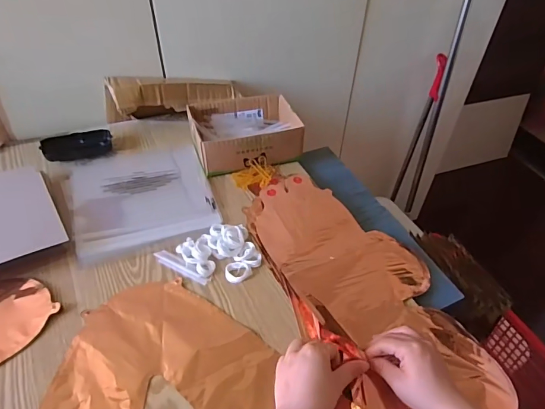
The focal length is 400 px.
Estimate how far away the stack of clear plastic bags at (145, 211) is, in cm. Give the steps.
Edges: (73, 218), (207, 179)
Real span ≈ 22.9 cm
Span in pixels = √((207 − 73)² + (218 − 179)²) = 140 px
Depth = focal length × real span ÷ span in pixels = 400 × 22.9 ÷ 140 = 65.4 cm
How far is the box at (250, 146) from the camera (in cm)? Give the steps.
Edges: (193, 145), (304, 125)
Real span ≈ 20.3 cm
Span in pixels = √((304 − 193)² + (145 − 125)²) = 113 px
Depth = focal length × real span ÷ span in pixels = 400 × 20.3 ÷ 113 = 71.9 cm
